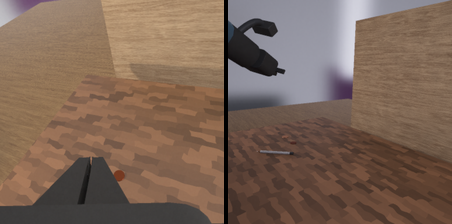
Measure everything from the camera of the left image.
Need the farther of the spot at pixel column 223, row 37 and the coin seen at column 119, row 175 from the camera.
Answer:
the spot at pixel column 223, row 37
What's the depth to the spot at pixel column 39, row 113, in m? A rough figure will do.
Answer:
about 1.81 m
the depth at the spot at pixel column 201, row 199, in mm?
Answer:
about 291 mm
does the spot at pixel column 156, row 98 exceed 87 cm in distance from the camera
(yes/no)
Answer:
no
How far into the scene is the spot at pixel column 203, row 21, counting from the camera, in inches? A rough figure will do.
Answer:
about 22 in
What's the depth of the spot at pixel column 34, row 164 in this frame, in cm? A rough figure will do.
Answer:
about 39 cm
